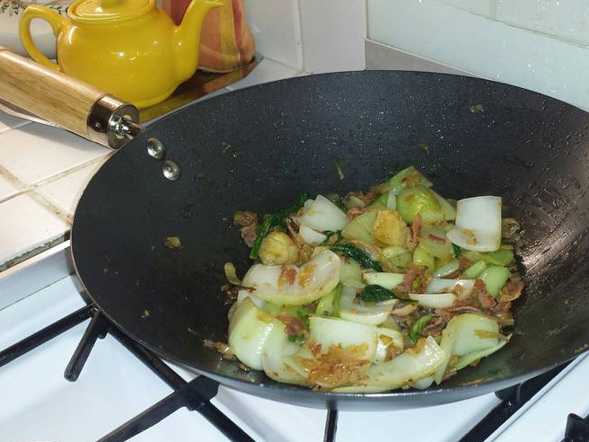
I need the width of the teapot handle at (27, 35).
43 millimetres
